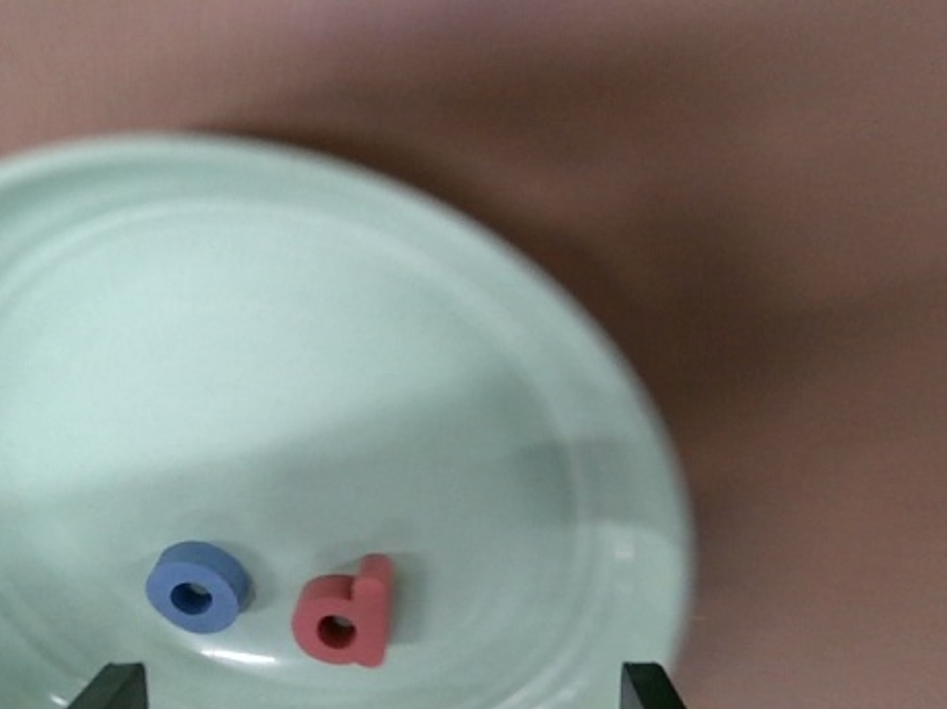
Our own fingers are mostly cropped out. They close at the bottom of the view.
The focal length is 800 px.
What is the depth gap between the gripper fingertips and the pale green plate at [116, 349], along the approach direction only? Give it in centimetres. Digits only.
2.2

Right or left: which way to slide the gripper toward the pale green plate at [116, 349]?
left

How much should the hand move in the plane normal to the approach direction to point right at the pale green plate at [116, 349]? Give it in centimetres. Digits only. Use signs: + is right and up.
(-6.2, 6.7)

